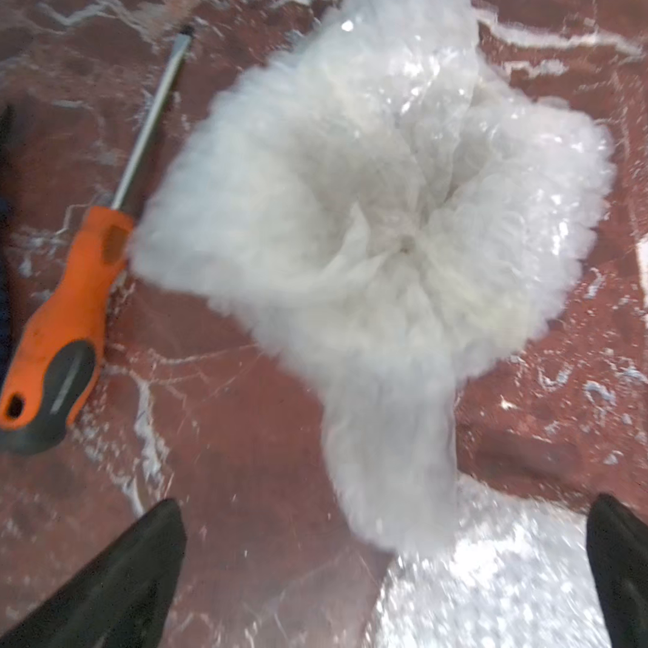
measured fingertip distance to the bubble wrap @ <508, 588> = 5.7 inches
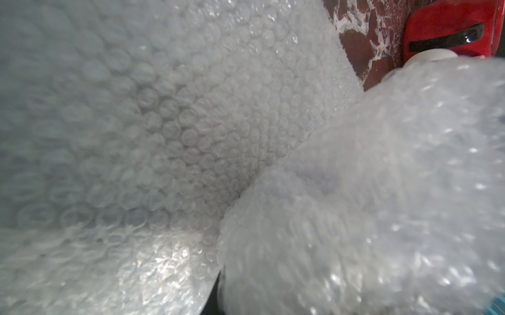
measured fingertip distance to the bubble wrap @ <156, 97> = 3.5 inches
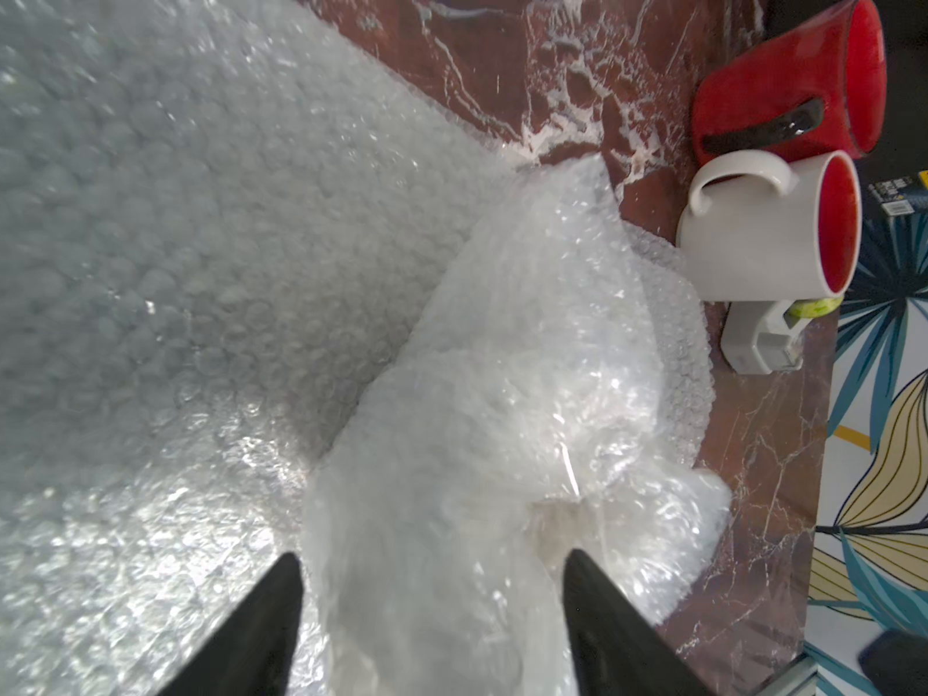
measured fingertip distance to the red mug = 12.9 inches
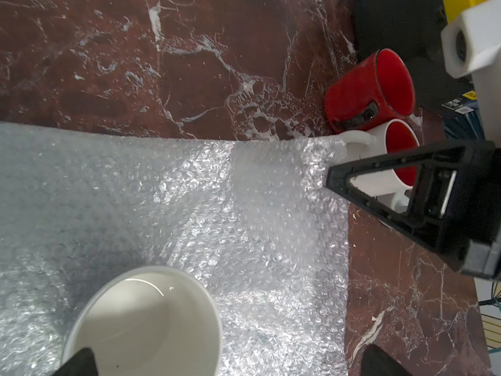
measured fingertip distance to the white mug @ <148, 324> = 5.9 inches
